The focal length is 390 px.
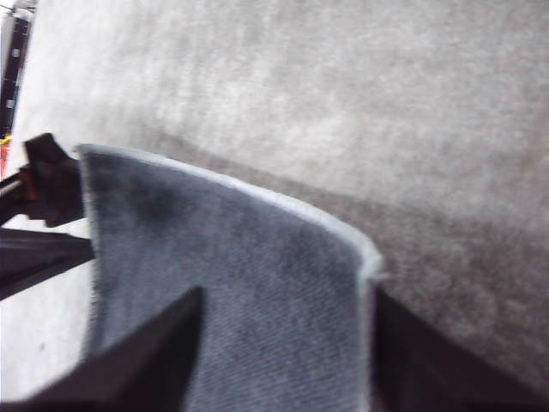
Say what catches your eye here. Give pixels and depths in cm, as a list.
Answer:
- cloth (256, 275): 15.3 cm

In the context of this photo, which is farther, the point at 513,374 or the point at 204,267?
the point at 204,267

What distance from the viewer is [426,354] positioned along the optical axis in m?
0.082

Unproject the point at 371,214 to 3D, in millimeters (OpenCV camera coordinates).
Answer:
(30, 3, 128)

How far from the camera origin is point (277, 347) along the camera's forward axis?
0.140m

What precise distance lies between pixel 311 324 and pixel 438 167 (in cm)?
6.4

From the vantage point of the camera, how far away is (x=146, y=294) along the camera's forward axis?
0.222 meters

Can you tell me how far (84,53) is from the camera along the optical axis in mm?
422

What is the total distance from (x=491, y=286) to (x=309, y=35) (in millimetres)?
117

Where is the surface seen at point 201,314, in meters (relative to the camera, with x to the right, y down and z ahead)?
(-0.023, 0.031, 0.110)

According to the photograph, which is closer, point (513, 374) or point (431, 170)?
point (513, 374)

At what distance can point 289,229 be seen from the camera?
141mm

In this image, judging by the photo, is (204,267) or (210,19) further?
(210,19)

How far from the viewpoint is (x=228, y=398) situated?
0.507 feet

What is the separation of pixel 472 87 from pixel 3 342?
0.673m

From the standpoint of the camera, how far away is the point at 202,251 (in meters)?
0.184

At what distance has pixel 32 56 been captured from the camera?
26.71 inches

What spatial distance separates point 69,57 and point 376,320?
0.506 meters
